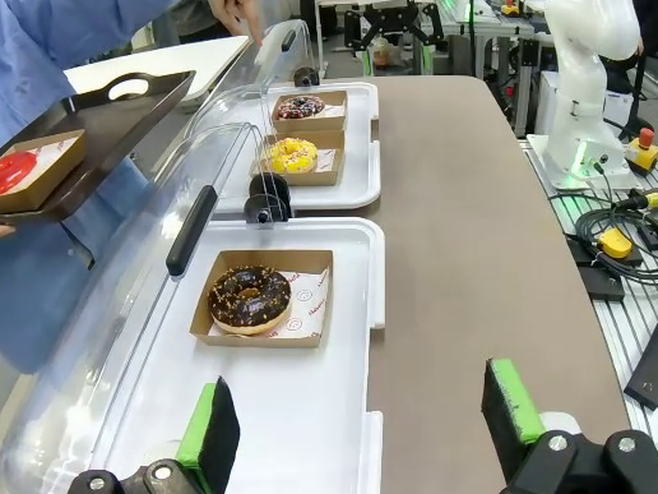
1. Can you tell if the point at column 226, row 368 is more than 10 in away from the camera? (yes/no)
Yes.
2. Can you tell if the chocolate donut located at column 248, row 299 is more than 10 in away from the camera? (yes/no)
Yes.
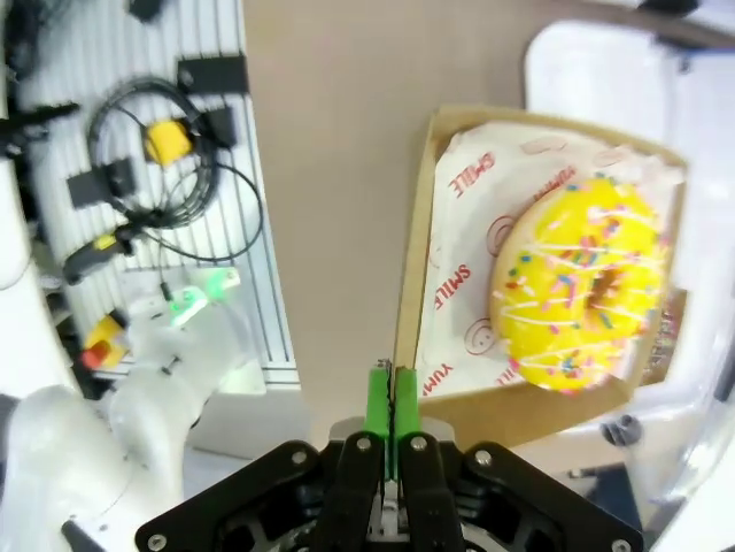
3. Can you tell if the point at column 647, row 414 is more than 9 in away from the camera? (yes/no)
Yes.
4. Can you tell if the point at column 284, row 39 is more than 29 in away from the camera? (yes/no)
No.
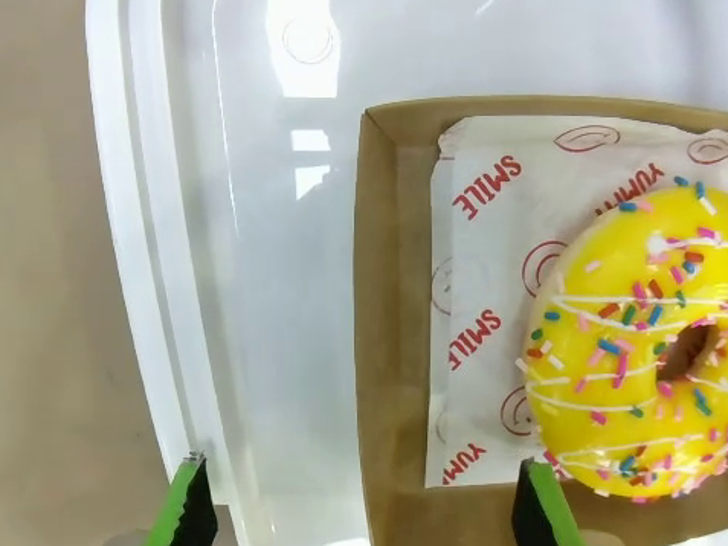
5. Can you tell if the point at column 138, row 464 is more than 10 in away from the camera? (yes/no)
No.
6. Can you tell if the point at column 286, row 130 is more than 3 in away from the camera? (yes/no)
Yes.
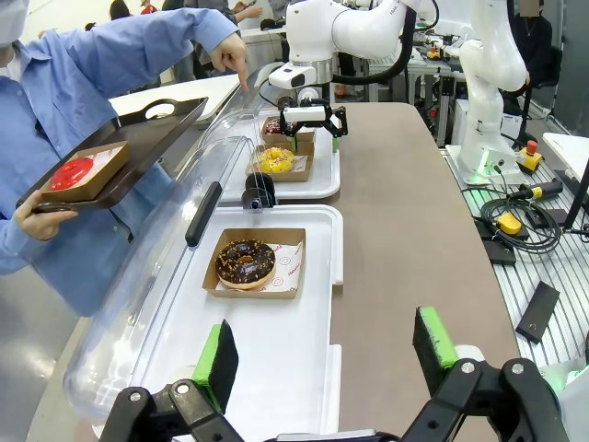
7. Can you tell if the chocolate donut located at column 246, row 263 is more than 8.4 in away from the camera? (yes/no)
Yes.
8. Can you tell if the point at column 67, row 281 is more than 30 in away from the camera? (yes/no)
No.
